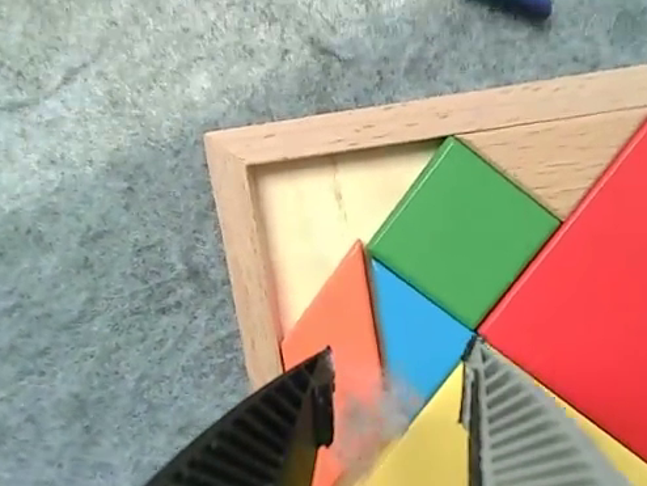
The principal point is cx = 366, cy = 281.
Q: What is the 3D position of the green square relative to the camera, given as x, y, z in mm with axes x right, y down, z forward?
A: (25, -13, 148)
